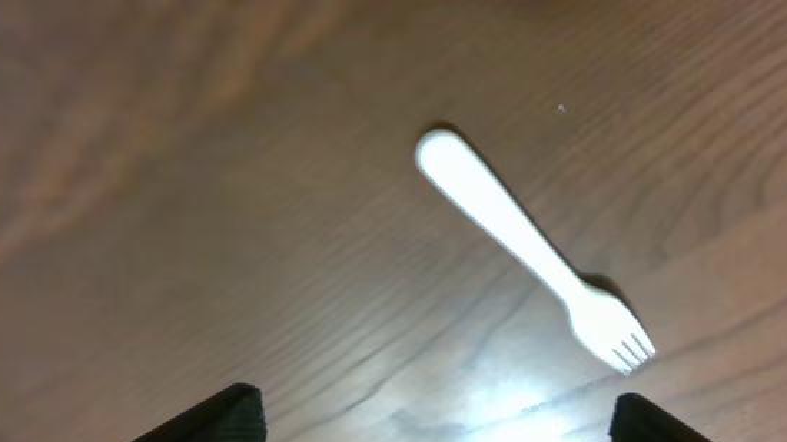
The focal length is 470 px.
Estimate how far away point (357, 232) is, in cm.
23.2
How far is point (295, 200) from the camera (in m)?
0.229
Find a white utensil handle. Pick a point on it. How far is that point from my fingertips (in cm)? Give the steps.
Where the fingertips would meet: at (432, 426), depth ≈ 9.5 cm
White utensil handle: at (448, 162), depth ≈ 21.5 cm
Forward = object depth - fingertip depth = 21.5 - 9.5 = 12.0 cm
Right of the fingertips ≈ 0.7 cm
Down from the fingertips ≈ -7.8 cm
Straight-line distance = √(forward² + right² + down²) = √(12.0² + 0.7² + (-7.8)²) = 14.3 cm
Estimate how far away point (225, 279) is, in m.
0.241
